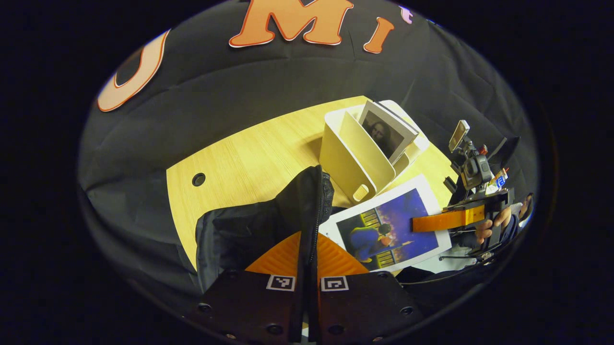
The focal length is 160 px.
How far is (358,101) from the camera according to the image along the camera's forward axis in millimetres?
759

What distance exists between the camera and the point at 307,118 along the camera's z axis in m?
0.634

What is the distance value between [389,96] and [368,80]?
0.435m

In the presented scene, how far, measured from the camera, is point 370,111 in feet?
1.177

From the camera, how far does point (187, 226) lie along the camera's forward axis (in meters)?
0.347

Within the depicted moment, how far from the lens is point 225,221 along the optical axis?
0.324 meters

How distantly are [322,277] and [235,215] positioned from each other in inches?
13.09

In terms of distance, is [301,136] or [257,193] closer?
[257,193]

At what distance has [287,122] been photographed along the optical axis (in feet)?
2.012

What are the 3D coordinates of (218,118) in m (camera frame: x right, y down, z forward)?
(-0.299, -0.222, 0.432)

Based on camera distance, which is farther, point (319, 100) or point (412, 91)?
point (412, 91)

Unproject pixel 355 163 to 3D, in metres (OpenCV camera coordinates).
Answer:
(0.112, -0.029, 0.333)

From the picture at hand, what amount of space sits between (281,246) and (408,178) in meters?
0.580

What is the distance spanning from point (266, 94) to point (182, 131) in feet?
1.084

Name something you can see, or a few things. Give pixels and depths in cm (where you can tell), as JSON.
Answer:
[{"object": "black schoolbag", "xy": [249, 230], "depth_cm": 32.4}, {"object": "portrait-cover book", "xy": [383, 134], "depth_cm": 35.3}, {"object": "wooden table", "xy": [240, 153], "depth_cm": 51.1}, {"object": "blue picture cover", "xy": [383, 230]}, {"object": "cream bookshelf", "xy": [345, 158], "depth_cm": 35.9}]

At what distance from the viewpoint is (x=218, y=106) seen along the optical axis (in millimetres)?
389

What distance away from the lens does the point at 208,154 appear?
503 mm
